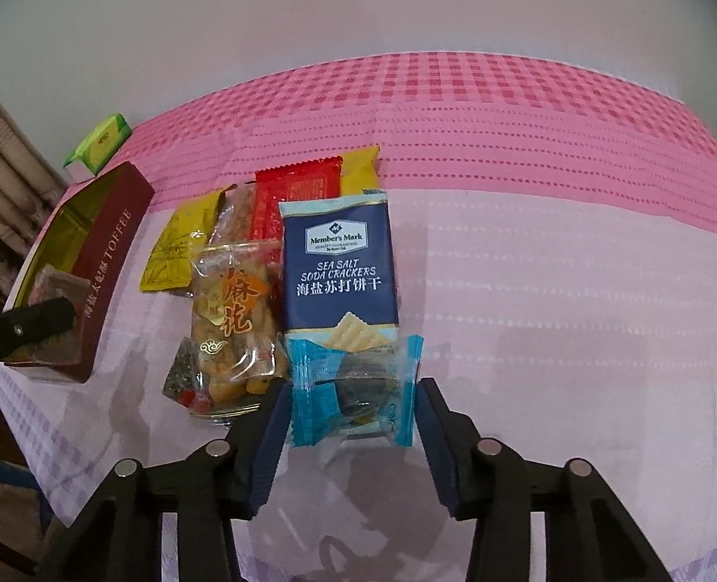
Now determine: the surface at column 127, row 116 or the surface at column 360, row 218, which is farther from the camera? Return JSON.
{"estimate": "surface at column 127, row 116"}
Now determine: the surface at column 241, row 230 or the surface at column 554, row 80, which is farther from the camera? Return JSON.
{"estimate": "surface at column 554, row 80"}
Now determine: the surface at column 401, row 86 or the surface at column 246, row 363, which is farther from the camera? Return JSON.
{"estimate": "surface at column 401, row 86"}
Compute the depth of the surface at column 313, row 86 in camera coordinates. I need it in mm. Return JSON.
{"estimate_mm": 353}
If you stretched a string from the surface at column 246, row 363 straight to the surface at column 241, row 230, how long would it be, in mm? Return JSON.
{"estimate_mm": 110}
